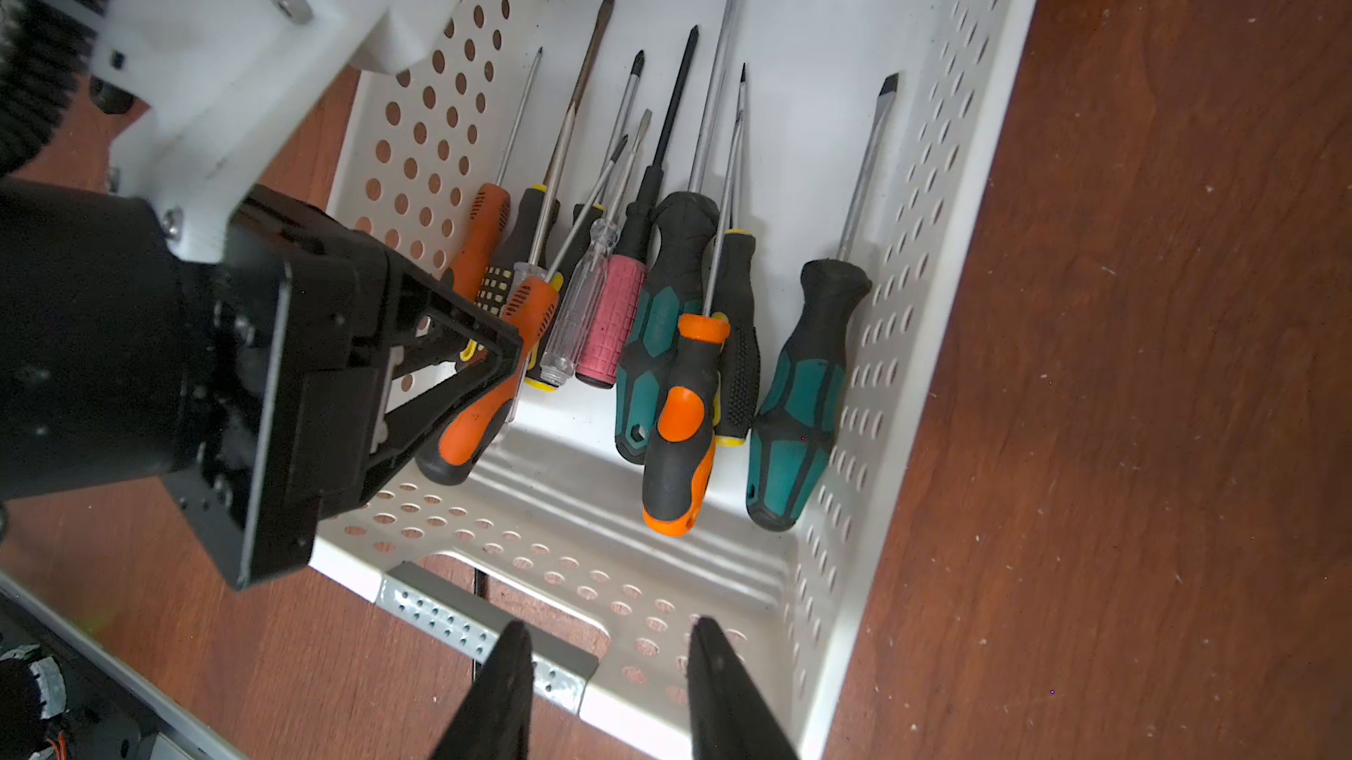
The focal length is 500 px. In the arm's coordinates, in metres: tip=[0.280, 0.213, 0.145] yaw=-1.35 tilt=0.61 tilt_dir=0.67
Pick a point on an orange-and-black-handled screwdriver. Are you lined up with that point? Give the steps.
Orange-and-black-handled screwdriver: at (680, 446)
Spot straight below the gripper: (683, 528)
Offset right in the picture ≈ 0.000 m
Offset up in the picture ≈ 0.029 m
Picture right, in the arm's axes = (cos(yaw), sin(yaw)) = (cos(-1.35), sin(-1.35)) = (0.219, -0.976)
Picture up, in the arm's axes = (-sin(yaw), cos(yaw)) = (0.976, 0.219)
Move = offset right × picture right + offset up × picture up = 0.000 × (0.219, -0.976) + 0.029 × (0.976, 0.219) = (0.028, 0.006) m
New position = tip + move = (0.280, 0.213) + (0.028, 0.006) = (0.308, 0.219) m
Length of the move = √(0.028² + 0.006²) = 0.029 m
Lined up (within 0.02 m)? 0.029 ≥ 0.02, so no
